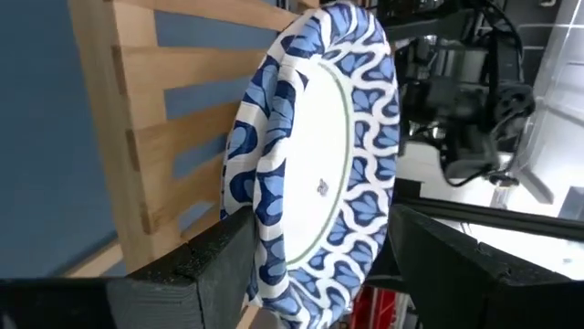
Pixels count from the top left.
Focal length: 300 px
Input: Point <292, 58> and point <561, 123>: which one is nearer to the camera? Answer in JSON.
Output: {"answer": "point <292, 58>"}
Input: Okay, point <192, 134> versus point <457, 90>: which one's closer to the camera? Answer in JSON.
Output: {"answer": "point <192, 134>"}
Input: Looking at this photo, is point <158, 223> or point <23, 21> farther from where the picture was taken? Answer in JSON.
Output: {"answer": "point <23, 21>"}
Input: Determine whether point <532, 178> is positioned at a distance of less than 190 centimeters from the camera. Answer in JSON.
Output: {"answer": false}
